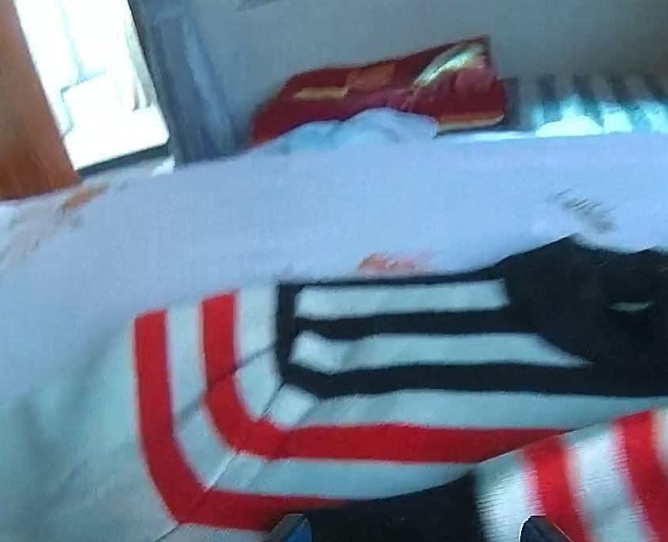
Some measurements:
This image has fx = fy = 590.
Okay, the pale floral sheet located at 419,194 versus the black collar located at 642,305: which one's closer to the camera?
the black collar
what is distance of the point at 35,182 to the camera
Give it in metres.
2.404 m
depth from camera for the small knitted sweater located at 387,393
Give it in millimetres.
260 mm
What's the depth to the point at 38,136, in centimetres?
242.0 cm
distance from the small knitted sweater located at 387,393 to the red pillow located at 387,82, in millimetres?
1406 mm
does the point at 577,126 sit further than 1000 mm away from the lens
yes
